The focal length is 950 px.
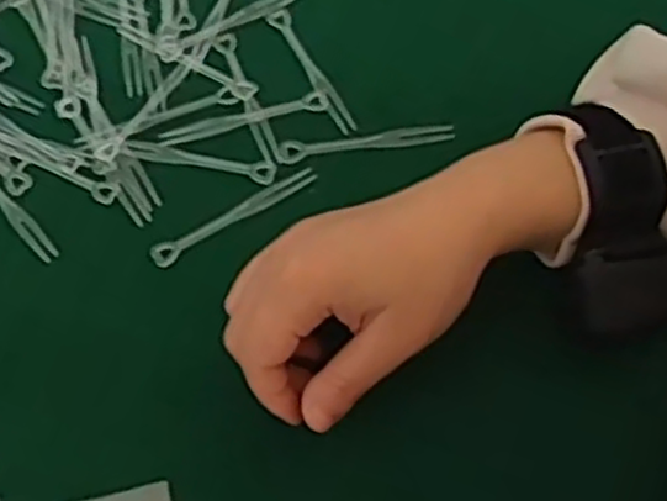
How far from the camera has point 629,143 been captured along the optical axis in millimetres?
385

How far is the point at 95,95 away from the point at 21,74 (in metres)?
0.043

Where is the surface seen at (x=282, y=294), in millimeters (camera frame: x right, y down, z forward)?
(-20, 17, 373)

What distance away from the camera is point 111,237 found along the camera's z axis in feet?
1.502

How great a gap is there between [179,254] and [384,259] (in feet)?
0.409

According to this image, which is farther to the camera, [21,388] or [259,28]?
[259,28]

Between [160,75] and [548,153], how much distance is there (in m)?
0.214

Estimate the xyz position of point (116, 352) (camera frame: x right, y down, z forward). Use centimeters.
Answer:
(-9.8, 4.6, 43.4)

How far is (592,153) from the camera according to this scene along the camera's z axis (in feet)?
1.254

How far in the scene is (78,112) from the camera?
489mm

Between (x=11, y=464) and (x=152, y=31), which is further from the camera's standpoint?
(x=152, y=31)

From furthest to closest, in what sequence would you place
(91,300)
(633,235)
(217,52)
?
1. (217,52)
2. (91,300)
3. (633,235)

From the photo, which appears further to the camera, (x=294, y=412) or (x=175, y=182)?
(x=175, y=182)

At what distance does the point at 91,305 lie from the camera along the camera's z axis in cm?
44.3

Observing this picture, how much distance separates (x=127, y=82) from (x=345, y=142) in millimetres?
122

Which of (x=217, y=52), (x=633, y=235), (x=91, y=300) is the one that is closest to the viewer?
(x=633, y=235)

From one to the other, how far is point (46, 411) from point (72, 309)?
0.049m

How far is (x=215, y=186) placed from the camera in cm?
46.7

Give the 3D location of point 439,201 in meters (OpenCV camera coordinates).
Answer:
(0.044, -0.020, 0.388)

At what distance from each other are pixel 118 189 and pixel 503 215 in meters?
0.198

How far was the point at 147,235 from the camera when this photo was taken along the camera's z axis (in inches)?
18.01

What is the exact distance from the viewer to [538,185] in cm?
38.2

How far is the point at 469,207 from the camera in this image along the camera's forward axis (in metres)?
0.382
